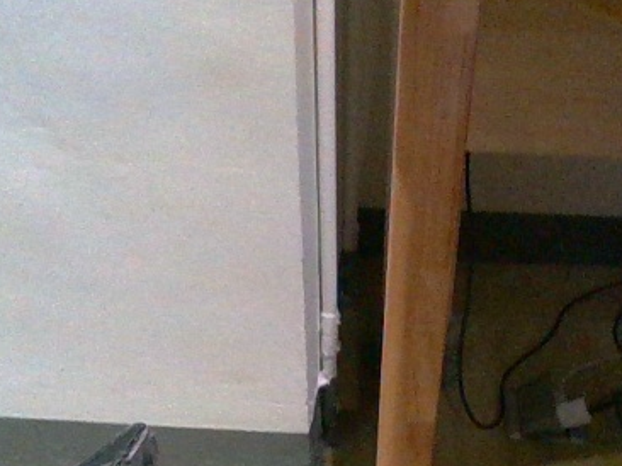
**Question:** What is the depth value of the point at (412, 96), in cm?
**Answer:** Maybe 31.8 centimetres.

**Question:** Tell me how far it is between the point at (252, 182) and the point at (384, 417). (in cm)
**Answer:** It's about 32.3 centimetres.

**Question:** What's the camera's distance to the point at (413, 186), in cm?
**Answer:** Around 35.8 centimetres.

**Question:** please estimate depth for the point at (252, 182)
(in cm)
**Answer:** 70.1 centimetres, roughly.

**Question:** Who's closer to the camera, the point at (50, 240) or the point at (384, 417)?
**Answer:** It looks like the point at (384, 417) is nearer.

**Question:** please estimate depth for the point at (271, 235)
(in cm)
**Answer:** About 72.5 centimetres from the camera.

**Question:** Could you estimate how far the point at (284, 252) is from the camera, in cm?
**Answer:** Roughly 73.2 centimetres.

